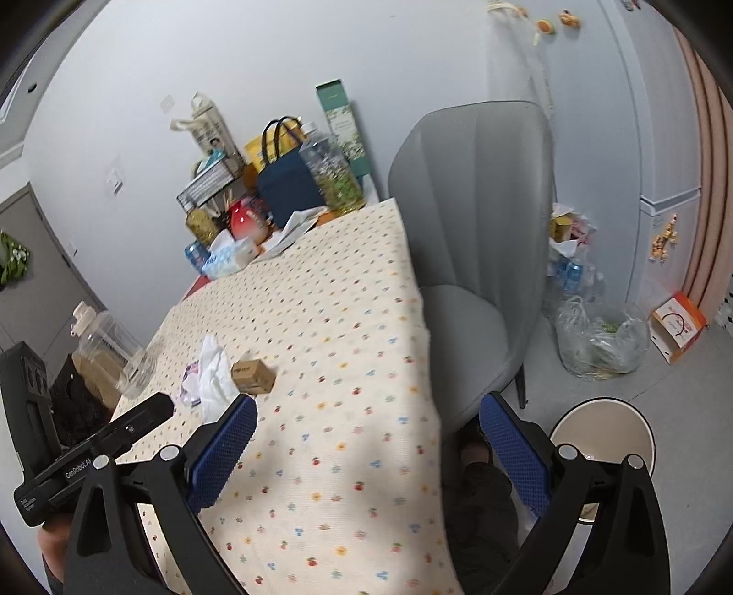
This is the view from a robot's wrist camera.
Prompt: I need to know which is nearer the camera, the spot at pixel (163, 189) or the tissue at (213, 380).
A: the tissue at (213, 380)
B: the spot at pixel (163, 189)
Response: A

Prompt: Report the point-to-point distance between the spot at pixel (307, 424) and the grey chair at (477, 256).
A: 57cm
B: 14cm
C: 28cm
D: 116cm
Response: A

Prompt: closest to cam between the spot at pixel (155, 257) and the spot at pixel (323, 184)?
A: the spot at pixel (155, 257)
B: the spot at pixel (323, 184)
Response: B

